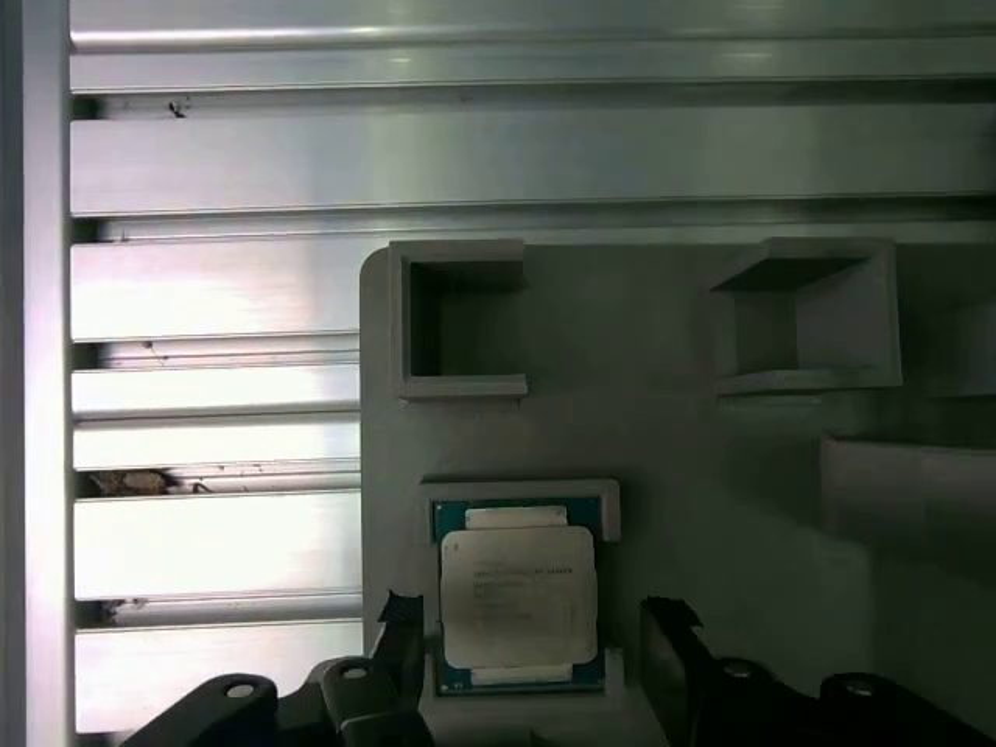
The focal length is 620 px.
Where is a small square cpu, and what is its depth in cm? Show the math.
Location: (517, 543)
Endpoints: (520, 483), (528, 690)
Size in pixels = sqrt((528 - 520)^2 + (690 - 483)^2) = 207 px
Real size: about 5.8 cm
Depth = focal length * real size / size in pixels = 620 * 5.8 / 207 = 17.4 cm
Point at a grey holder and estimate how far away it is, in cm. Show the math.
Location: (806, 318)
Endpoints: (715, 319), (897, 309)
Size in pixels = sqrt((897 - 715)^2 + (319 - 309)^2) = 182 px
Real size: about 5.0 cm
Depth = focal length * real size / size in pixels = 620 * 5.0 / 182 = 17.0 cm
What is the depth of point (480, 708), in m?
0.183
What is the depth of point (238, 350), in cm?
19.3
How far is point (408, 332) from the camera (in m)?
0.150
